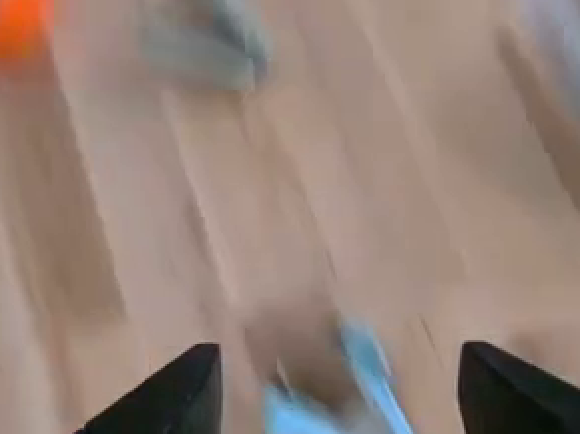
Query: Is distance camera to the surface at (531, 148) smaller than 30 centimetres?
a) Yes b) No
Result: a
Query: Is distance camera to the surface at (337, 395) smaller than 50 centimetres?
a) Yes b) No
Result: a
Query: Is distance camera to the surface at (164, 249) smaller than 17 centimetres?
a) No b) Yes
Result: a
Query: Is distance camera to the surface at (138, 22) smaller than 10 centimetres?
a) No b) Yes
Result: a
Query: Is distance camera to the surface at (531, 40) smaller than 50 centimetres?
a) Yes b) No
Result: a
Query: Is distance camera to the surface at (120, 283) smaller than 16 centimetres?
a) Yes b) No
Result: b
